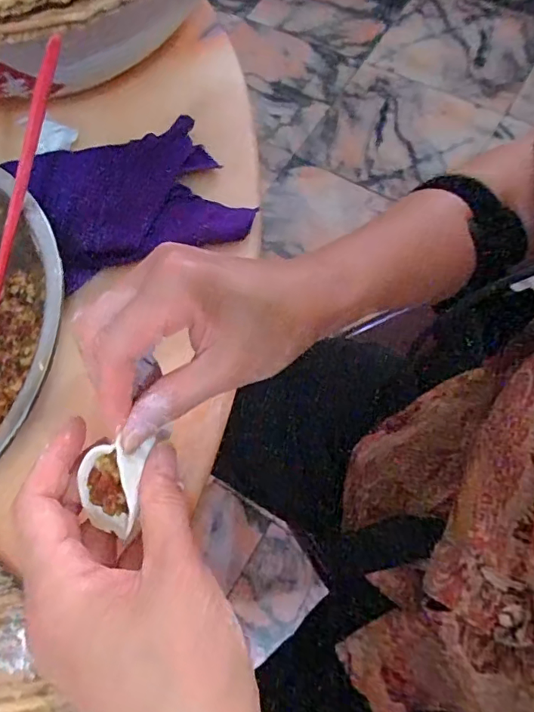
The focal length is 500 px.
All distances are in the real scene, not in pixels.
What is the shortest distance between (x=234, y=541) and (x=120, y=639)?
0.86 metres

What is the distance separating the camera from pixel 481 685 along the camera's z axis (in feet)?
0.96

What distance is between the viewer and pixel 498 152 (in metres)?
1.39

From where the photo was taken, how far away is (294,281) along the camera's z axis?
0.822 feet

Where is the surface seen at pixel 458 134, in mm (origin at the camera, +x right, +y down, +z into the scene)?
(522, -645, 1483)

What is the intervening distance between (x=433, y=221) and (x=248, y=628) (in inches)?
33.94

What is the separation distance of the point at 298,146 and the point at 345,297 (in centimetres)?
121.6

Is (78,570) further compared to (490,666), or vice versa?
(490,666)

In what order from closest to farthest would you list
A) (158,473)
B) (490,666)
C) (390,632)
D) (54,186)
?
(158,473) < (490,666) < (54,186) < (390,632)

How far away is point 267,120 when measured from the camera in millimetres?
1397

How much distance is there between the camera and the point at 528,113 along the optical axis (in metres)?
1.52

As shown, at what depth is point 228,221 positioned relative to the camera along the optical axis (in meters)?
0.40

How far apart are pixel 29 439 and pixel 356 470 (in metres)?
0.28

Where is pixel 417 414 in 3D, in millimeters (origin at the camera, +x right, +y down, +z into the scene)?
(121, 45, 480)

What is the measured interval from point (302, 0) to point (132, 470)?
1856mm

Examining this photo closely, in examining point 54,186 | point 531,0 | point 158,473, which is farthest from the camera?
point 531,0

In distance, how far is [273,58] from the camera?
1.55m

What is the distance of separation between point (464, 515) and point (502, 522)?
0.02 meters

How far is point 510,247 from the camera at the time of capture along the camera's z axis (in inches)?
12.33

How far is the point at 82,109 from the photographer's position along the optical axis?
0.42m

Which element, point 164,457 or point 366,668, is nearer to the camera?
point 164,457

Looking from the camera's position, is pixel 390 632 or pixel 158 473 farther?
pixel 390 632

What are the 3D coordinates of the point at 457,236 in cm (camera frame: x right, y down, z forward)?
(10.5, -7.3, 31.2)
